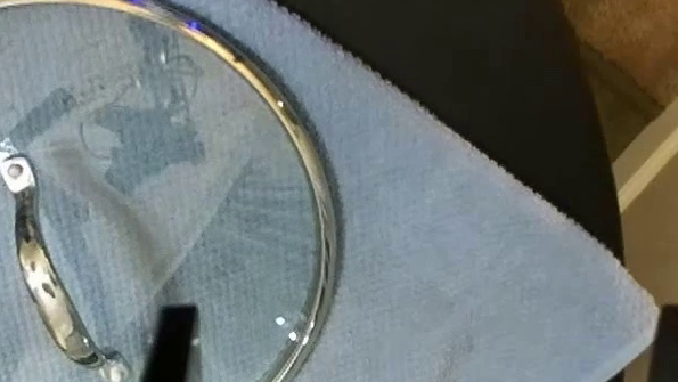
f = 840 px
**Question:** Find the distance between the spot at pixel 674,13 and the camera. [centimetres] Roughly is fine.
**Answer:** 118

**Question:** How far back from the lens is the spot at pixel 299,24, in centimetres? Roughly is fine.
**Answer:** 40

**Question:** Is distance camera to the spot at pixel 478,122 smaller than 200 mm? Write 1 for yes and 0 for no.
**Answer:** 0

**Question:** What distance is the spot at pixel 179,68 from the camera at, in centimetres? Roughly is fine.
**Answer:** 40

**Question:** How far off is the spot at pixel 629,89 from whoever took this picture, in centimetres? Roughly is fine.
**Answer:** 120

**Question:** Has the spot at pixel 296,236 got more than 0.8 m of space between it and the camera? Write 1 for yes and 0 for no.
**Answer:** 0

